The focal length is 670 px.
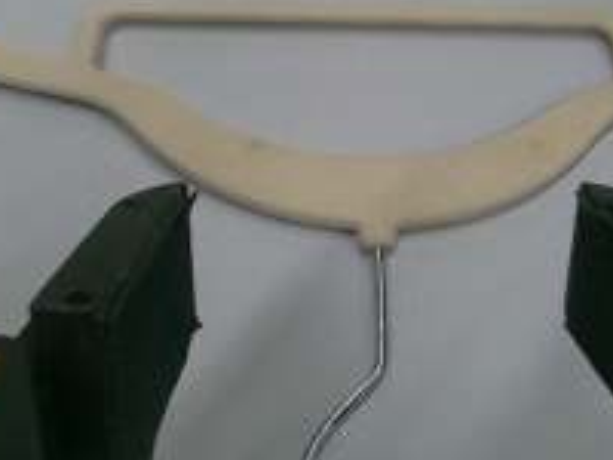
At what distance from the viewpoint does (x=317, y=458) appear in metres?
0.13

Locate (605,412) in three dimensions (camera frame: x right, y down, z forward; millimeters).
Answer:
(62, 37, 138)

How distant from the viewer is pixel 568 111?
169mm

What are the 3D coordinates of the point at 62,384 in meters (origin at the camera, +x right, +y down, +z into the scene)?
(-0.025, 0.016, 0.069)

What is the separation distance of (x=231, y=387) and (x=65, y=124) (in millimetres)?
80

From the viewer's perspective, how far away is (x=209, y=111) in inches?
6.71

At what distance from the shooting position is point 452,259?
0.503ft

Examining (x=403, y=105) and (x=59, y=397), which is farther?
(x=403, y=105)

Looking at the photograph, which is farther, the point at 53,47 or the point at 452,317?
the point at 53,47

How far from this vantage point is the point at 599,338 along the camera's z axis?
0.309 ft

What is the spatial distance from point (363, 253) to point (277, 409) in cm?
4.0

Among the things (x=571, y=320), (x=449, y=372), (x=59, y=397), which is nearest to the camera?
(x=59, y=397)

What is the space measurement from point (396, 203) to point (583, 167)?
0.171ft

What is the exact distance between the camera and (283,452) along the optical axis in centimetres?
13.2

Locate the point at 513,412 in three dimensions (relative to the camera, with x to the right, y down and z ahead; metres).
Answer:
(0.042, 0.037, 0.137)

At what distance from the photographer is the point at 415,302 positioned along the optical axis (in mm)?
148

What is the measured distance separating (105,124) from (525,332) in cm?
11.2

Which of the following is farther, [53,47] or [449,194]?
[53,47]

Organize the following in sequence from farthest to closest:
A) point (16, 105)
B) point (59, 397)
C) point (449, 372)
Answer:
point (16, 105) > point (449, 372) > point (59, 397)

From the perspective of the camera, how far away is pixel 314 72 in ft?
0.58

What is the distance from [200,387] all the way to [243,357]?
0.01 metres

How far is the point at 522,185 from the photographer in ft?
0.52

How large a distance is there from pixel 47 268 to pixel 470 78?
0.387 feet
